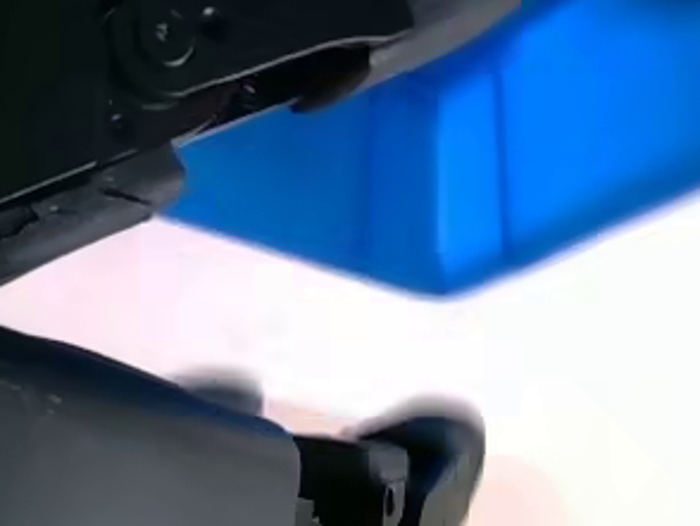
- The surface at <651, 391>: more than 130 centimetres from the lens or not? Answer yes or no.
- no
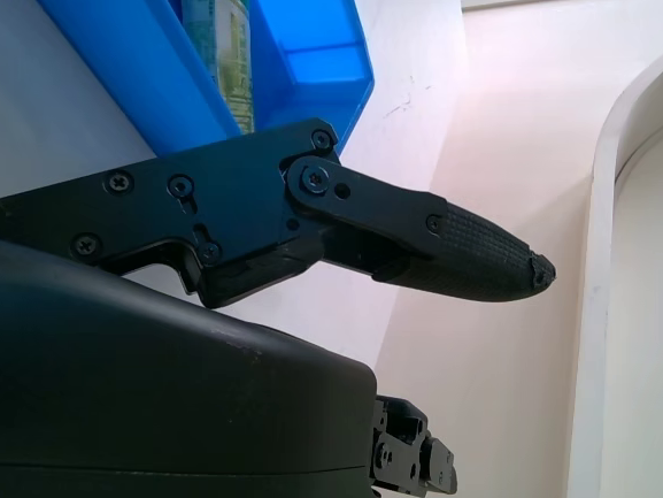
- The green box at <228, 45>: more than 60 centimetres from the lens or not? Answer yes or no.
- no
